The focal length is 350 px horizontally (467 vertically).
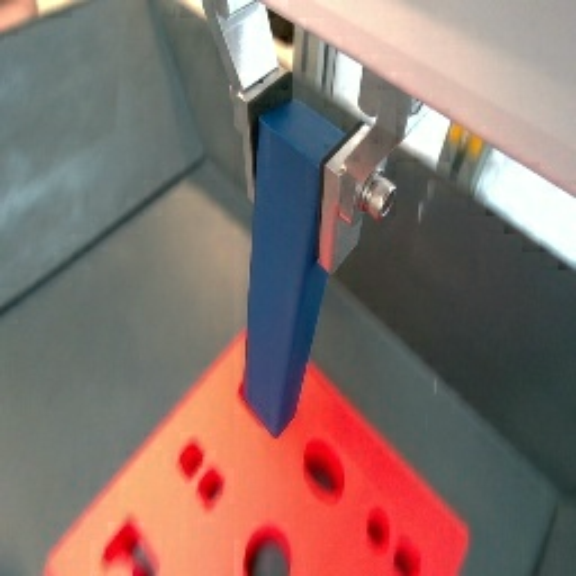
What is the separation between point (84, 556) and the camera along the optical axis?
0.26 metres

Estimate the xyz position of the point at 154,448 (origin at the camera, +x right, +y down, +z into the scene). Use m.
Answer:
(-0.108, 0.102, 0.295)

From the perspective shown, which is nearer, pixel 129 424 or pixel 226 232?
pixel 129 424

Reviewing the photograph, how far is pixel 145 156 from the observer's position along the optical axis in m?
0.49

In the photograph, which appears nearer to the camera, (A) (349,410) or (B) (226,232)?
(A) (349,410)

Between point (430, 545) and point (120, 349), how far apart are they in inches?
13.16

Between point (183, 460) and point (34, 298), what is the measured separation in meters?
0.27

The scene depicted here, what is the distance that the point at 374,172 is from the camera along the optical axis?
0.357 ft

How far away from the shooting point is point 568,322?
28.3 cm

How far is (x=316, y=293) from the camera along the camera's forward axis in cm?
15.7

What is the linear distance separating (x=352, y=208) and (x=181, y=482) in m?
0.24

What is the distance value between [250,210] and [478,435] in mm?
342

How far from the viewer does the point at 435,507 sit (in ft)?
0.91

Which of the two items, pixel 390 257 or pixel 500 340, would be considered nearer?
pixel 500 340

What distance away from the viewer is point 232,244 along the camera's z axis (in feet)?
1.53

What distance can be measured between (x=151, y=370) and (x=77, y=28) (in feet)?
1.16

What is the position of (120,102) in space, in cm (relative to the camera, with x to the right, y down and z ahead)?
(-22.1, -19.1, 47.8)

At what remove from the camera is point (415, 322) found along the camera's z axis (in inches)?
15.00

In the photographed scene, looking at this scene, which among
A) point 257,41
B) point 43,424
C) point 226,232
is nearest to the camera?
point 257,41

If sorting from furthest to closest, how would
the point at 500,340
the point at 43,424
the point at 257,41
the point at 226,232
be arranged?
the point at 226,232 > the point at 43,424 > the point at 500,340 > the point at 257,41

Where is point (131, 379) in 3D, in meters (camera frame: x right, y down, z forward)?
(-0.161, 0.074, 0.376)

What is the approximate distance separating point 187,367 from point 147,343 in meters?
0.05

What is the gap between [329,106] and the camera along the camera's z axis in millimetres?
373
